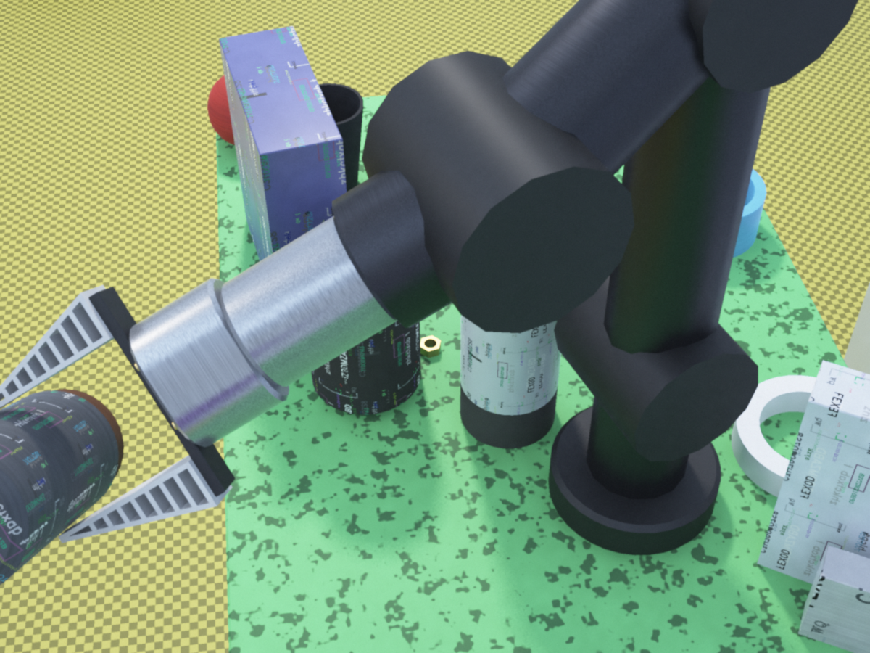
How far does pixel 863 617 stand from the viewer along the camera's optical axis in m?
0.79

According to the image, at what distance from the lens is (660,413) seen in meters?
0.76

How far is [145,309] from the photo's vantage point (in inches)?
82.14

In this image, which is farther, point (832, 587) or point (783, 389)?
point (783, 389)

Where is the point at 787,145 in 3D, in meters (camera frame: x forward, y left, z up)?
(2.405, -0.701, 0.359)

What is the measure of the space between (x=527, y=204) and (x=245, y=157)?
20.73 inches

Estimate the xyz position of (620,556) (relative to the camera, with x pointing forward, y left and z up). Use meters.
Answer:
(0.871, -0.133, -0.166)

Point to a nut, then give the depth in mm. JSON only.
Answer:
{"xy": [430, 342], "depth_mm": 1020}

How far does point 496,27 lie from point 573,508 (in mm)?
2026

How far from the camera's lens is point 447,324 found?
3.412 feet

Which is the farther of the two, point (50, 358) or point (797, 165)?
point (797, 165)

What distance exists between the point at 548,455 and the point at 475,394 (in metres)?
0.08

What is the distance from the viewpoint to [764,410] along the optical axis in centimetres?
94.7

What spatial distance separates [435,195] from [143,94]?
2.14m

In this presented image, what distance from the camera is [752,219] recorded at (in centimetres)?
107.6

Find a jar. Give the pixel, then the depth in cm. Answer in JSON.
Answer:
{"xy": [51, 469], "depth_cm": 59.1}

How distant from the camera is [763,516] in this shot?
895 mm

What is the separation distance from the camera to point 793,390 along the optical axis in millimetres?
951

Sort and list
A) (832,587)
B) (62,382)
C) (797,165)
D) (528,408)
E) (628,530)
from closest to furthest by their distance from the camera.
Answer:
(832,587), (628,530), (528,408), (62,382), (797,165)
